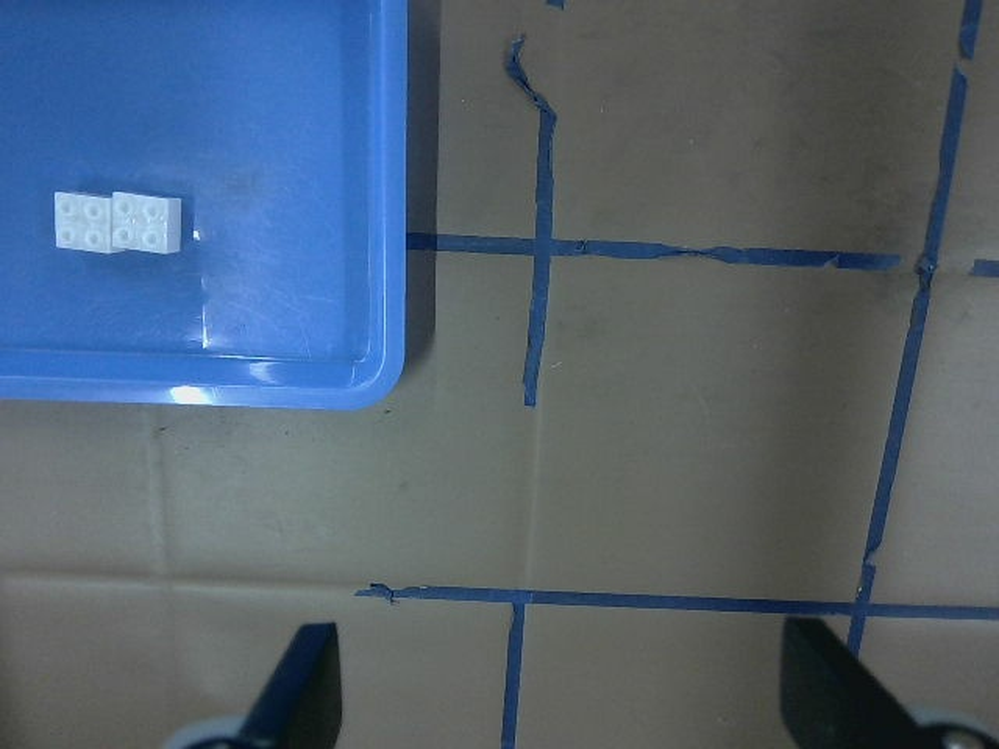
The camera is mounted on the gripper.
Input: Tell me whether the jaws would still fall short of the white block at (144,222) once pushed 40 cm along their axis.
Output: no
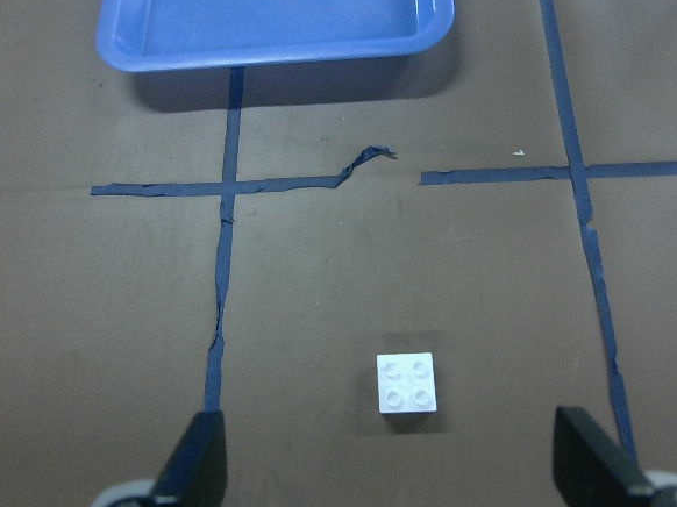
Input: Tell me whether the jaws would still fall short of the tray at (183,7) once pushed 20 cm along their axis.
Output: yes
